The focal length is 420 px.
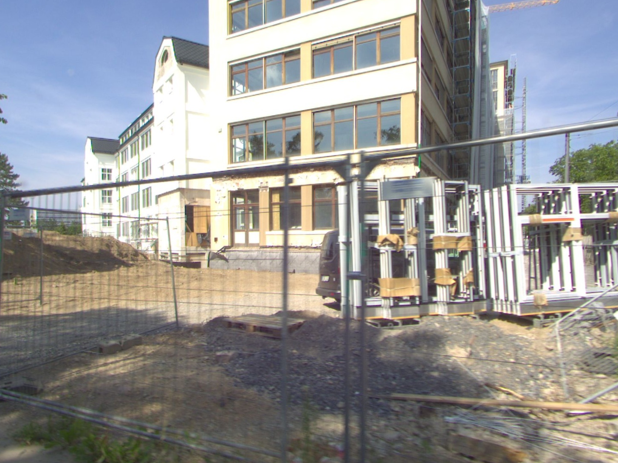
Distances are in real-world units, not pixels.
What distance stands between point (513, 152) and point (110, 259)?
6300cm

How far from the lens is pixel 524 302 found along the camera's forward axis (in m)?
7.67

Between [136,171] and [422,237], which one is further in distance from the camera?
[136,171]

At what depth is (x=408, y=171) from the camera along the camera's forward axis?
2208 cm

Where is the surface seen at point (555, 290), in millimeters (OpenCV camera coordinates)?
(4808, 1124, 8502)

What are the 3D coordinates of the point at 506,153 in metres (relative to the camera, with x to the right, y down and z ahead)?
(29.96, -11.40, 66.33)

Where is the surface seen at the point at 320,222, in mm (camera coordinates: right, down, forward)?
(710, -519, 26347)

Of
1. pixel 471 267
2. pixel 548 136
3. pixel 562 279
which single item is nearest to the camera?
pixel 548 136

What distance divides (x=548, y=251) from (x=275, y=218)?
18.6 metres

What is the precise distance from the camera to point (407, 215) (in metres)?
7.39

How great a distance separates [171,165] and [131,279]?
25851 mm

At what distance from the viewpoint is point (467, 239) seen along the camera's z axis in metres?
7.63

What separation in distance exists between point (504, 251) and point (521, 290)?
745 millimetres

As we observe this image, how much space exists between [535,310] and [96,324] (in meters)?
8.23

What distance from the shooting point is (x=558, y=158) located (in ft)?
168

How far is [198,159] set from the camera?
38.8 metres

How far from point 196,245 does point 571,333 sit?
3504 cm

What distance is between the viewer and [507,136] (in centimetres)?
209

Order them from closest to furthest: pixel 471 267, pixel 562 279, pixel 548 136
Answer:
pixel 548 136 → pixel 471 267 → pixel 562 279

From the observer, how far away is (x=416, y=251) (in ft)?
23.8

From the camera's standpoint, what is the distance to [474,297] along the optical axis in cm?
757

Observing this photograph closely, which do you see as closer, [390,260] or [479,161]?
[390,260]

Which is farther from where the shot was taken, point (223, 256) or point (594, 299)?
point (223, 256)
